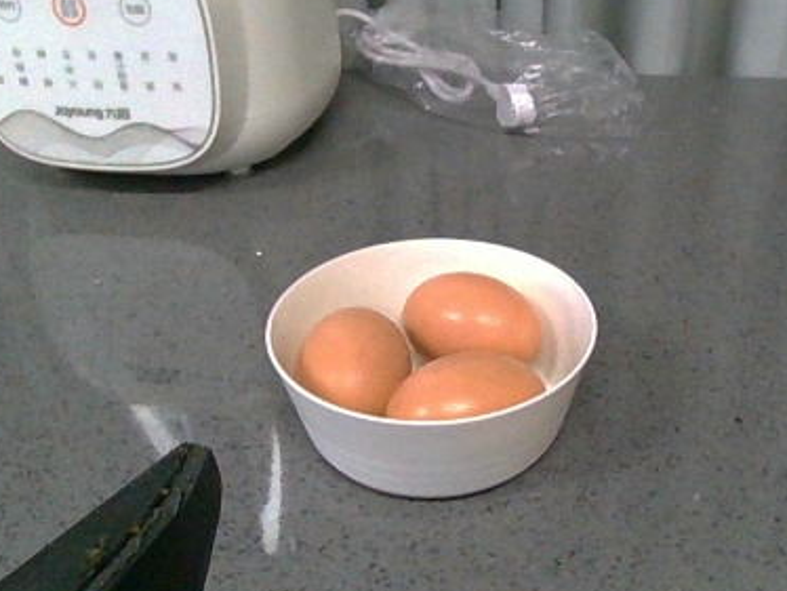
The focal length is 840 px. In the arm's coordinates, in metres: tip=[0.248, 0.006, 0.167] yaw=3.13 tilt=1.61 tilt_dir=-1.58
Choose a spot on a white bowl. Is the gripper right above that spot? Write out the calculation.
White bowl: at (434, 446)
Spot straight below the gripper: below the image
Gap right in the image ~ -0.024 m
Gap up in the image ~ 0.130 m
Image right, in the arm's axes = (cos(yaw), sin(yaw)) = (cos(3.13), sin(3.13)) = (-1.000, 0.012)
Image up, in the arm's axes = (-sin(yaw), cos(yaw)) = (-0.012, -1.000)
Move = gap right * image right + gap up * image up = -0.024 * (-1.000, 0.012) + 0.130 * (-0.012, -1.000) = (0.022, -0.130) m
New position = tip + move = (0.248, 0.006) + (0.022, -0.130) = (0.270, -0.124) m
Distance to move = sqrt(0.022**2 + (-0.130)**2) = 0.132 m
Lined up (within 0.02 m)? 0.132 >= 0.02, so no
